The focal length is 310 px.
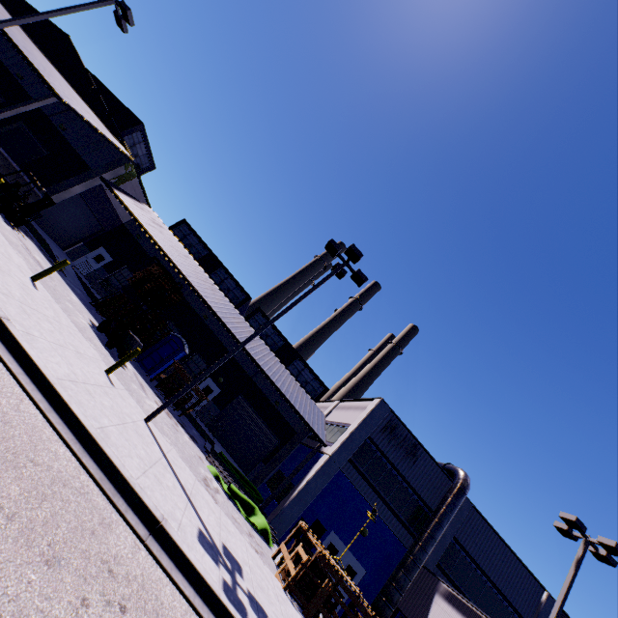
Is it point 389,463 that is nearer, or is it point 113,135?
point 389,463

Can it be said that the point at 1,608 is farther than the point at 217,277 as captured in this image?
No

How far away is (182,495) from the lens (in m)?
7.90

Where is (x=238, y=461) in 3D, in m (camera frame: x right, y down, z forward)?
(-5.57, 11.93, 24.23)

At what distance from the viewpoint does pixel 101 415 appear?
7.00 meters

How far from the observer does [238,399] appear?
25.6 meters

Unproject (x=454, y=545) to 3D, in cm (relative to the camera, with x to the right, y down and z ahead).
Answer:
(911, 1480, 1938)

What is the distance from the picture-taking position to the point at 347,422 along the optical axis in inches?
873

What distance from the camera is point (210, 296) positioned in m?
22.9

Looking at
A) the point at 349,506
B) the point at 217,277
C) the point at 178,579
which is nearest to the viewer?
the point at 178,579

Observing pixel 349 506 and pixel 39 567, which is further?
pixel 349 506

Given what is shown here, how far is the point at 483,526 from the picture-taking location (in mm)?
20078

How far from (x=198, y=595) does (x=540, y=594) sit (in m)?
25.6

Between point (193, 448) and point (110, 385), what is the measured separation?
733 cm

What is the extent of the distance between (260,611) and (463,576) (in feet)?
61.6

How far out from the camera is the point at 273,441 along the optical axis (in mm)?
25328

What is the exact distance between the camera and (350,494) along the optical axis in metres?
18.5

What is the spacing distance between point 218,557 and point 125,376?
8.96 m

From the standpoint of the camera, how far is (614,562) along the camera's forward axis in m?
12.6

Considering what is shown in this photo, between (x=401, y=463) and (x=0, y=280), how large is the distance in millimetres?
21143

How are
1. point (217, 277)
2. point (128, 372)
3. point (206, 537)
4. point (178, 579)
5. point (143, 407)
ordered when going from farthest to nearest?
point (217, 277), point (128, 372), point (143, 407), point (206, 537), point (178, 579)

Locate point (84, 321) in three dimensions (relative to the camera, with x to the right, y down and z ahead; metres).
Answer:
(-10.26, 0.55, 14.12)

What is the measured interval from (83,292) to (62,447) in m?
19.9
